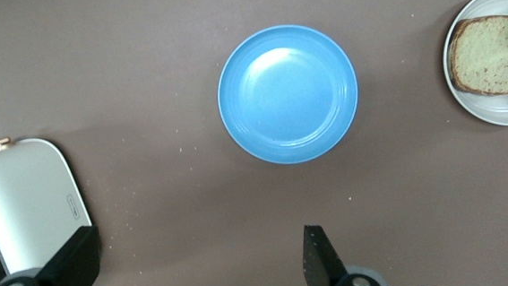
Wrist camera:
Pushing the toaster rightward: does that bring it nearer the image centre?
Yes

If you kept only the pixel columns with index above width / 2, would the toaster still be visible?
No

